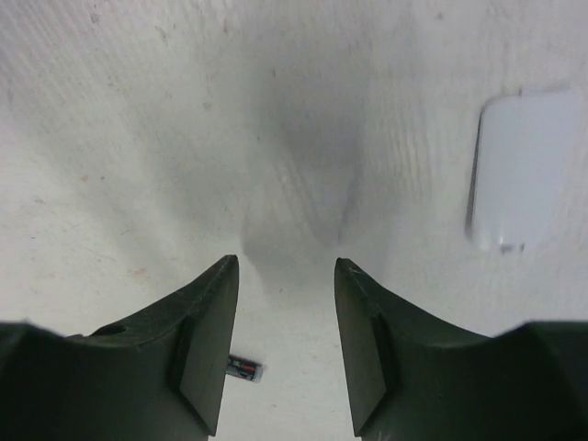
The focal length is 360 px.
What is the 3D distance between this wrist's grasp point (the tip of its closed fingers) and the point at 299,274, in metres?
0.02

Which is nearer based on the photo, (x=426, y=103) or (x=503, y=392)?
(x=503, y=392)

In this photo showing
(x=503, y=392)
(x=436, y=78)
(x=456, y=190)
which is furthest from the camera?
(x=456, y=190)

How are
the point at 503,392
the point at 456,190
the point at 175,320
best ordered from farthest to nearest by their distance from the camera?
the point at 456,190 → the point at 175,320 → the point at 503,392

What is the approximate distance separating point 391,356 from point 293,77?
8.5 centimetres

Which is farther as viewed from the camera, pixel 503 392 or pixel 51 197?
pixel 51 197

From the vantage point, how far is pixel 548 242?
0.482ft

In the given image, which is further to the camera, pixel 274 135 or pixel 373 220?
pixel 373 220

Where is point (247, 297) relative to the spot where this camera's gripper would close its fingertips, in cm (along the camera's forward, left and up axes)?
(3.3, 1.9, -2.1)

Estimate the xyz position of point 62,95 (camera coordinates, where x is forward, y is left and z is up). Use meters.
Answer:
(0.121, 0.077, 0.042)

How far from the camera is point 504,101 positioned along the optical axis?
0.365 ft

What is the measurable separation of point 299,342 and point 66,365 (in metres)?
0.17

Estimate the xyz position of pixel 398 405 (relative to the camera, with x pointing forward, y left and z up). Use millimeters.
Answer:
(67, -20, -35)

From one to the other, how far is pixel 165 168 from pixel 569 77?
136 millimetres

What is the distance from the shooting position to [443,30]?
10.1 cm

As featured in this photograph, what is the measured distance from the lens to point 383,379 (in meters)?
0.07

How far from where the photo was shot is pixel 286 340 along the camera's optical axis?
20.5 centimetres

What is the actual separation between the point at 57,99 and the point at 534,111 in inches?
6.17

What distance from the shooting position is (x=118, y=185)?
0.14 metres

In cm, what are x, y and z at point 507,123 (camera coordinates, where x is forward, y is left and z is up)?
(11.6, -7.0, 3.1)

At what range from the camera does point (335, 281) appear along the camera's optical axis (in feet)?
0.48

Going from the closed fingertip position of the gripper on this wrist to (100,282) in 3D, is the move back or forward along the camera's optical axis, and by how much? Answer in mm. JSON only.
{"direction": "forward", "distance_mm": 34}

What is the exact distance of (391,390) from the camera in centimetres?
6.8

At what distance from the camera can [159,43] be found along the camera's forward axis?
108mm

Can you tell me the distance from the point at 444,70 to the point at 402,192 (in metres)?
0.04

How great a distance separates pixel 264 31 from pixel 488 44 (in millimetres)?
64

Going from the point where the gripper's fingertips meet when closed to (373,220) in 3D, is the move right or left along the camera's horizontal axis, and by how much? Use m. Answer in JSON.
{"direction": "right", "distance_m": 0.036}
